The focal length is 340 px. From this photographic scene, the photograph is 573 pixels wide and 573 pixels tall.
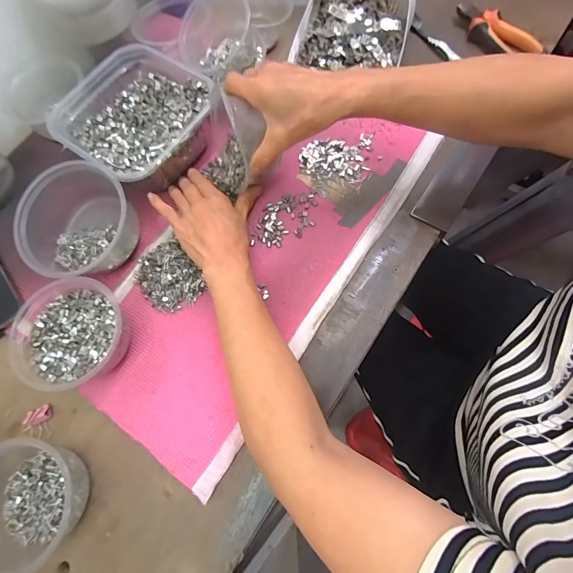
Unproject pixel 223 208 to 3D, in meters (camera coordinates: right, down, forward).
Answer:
(-0.073, -0.090, 0.392)

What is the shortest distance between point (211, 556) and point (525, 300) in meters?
0.540

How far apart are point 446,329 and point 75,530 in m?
0.573

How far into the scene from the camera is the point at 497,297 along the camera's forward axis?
543 mm

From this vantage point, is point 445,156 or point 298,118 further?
point 445,156

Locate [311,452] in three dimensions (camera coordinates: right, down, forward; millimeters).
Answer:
(18, 124, 253)

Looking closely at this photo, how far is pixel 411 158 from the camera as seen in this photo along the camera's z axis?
0.444 metres

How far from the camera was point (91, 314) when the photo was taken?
0.369m

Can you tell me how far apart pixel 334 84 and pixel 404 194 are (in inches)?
6.94

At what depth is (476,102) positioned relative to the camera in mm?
297

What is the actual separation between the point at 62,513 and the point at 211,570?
0.160 m

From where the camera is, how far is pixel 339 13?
47.0 cm

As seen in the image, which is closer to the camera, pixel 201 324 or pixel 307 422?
pixel 307 422

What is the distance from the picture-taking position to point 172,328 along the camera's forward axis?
1.325 feet

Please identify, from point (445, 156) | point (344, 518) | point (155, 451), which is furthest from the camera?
point (445, 156)

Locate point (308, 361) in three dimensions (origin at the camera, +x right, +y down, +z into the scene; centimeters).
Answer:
(2.5, 8.5, 38.3)

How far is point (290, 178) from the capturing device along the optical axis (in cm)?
45.5

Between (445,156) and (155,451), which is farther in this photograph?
(445,156)

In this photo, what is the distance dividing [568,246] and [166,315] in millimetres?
1188

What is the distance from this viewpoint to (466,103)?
0.300 meters

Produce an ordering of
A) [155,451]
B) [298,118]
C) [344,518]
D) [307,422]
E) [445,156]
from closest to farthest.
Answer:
[344,518] → [307,422] → [298,118] → [155,451] → [445,156]

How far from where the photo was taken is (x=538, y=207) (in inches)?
24.08

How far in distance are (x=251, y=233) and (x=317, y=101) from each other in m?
0.176
